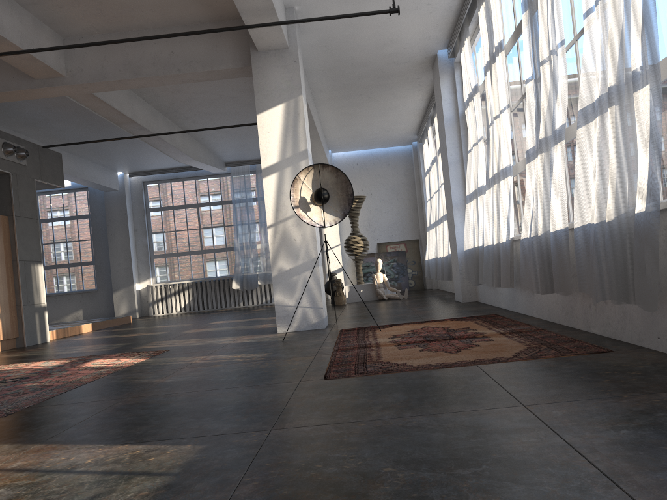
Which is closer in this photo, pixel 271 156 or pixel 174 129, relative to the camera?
pixel 271 156

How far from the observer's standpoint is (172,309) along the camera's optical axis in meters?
15.7

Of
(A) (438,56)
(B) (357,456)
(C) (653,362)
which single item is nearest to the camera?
(B) (357,456)

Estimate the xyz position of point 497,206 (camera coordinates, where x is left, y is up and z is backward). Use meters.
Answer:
(-1.56, 0.63, -6.45)

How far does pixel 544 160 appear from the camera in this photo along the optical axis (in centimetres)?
476

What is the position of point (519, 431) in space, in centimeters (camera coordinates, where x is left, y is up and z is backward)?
(-60, -62, -213)

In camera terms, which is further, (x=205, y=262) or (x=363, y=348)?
(x=205, y=262)

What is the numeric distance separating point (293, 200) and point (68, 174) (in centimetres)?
879

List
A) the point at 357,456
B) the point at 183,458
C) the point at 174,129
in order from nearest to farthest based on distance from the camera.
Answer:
1. the point at 357,456
2. the point at 183,458
3. the point at 174,129

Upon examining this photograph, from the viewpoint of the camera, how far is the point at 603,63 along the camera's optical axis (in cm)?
366

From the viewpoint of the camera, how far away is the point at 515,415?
2.35 meters

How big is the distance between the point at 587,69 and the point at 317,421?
2988mm

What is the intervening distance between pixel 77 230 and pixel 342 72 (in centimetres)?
1021

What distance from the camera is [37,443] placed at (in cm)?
269

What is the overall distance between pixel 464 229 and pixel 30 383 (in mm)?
5917

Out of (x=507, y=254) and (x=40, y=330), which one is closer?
(x=507, y=254)

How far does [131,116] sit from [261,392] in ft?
24.4

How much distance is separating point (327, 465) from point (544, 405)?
1025mm

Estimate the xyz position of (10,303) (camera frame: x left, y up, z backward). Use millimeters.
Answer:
(5309, -618, -8801)

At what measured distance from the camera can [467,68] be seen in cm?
801

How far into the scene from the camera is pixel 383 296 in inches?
476

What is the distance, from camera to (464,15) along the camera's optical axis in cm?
746

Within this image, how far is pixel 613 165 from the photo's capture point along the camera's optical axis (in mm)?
3396
